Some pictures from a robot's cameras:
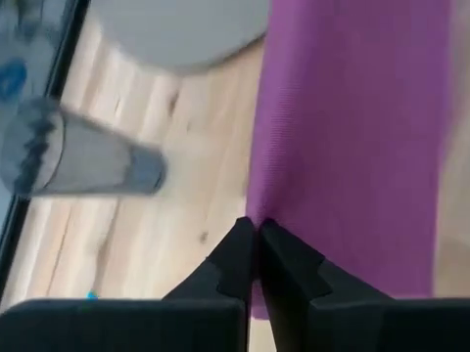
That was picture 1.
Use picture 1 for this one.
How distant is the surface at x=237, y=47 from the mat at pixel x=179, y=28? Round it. approx. 0.09 m
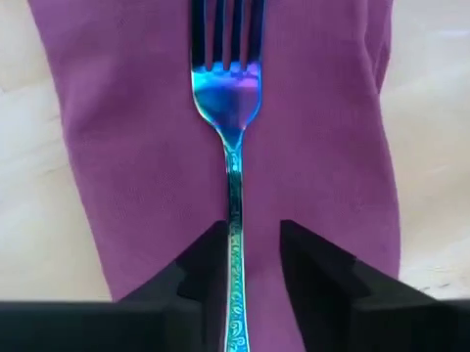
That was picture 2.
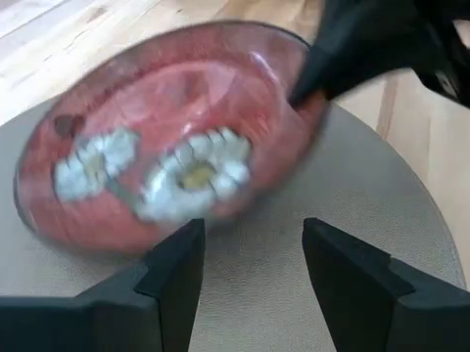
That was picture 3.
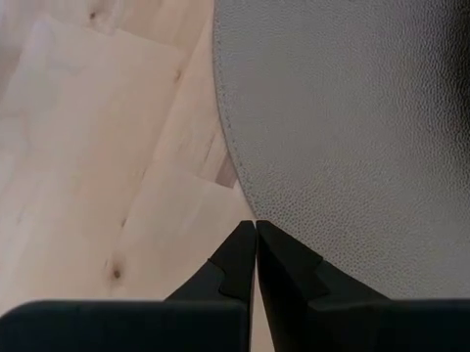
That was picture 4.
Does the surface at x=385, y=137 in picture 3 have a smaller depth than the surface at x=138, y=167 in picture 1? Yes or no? yes
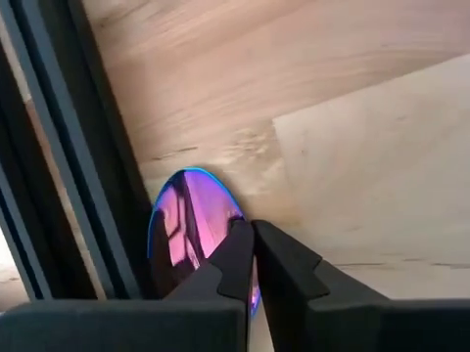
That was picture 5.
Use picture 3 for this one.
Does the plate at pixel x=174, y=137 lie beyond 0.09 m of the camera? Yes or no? yes
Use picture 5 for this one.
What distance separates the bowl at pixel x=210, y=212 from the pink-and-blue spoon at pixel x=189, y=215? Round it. approx. 0.01 m
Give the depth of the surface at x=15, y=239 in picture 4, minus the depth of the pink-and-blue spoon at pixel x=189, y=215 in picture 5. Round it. 0.04 m
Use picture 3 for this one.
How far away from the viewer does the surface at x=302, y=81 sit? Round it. approx. 0.19 m
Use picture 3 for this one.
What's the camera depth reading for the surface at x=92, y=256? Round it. approx. 0.20 m
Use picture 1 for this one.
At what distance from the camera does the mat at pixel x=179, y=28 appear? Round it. approx. 0.41 m
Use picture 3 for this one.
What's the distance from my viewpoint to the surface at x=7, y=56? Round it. approx. 0.35 m
